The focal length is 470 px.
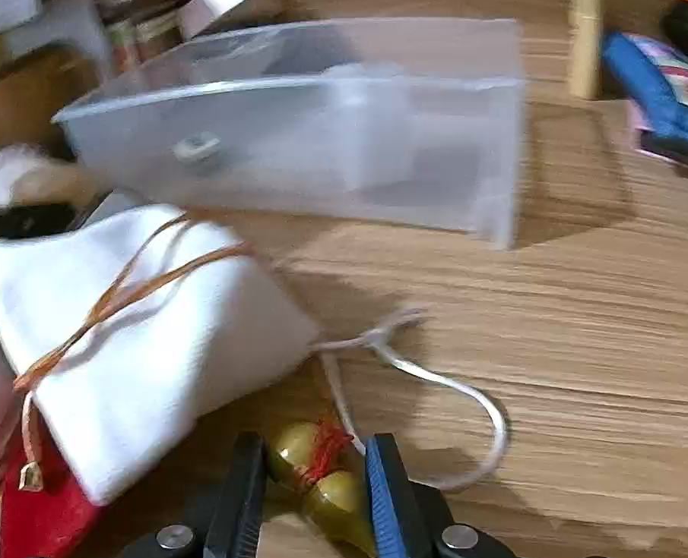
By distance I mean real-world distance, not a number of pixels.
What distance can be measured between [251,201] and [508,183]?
0.130 meters

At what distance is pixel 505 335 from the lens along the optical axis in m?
0.165

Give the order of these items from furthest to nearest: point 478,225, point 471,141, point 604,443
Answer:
point 478,225 > point 471,141 > point 604,443

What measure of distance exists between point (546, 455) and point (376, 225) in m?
0.136

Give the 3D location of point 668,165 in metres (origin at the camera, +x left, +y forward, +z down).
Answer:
(-0.225, 0.263, -0.085)

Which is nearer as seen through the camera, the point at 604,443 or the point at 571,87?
the point at 604,443

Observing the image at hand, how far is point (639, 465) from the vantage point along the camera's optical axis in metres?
0.117

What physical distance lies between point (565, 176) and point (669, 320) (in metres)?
0.120

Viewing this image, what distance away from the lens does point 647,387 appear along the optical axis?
13.9 centimetres

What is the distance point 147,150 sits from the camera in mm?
237

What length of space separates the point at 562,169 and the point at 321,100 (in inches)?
6.24

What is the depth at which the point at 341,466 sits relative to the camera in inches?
4.25

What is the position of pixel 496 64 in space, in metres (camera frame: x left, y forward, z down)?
(-0.105, 0.288, -0.149)

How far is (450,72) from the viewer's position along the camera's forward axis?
30.4 cm

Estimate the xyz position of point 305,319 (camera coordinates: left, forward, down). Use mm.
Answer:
(13, 155, 13)

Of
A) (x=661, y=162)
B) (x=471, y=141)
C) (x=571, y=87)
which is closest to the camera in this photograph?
(x=471, y=141)

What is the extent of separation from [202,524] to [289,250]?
0.155 meters

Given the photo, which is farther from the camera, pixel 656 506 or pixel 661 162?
pixel 661 162

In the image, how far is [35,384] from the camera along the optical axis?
10.2 centimetres

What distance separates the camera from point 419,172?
0.651 feet

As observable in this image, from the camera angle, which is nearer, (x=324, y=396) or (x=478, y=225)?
(x=324, y=396)

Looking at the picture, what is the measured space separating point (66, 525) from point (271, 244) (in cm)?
15.4

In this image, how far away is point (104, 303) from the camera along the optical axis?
0.114 m
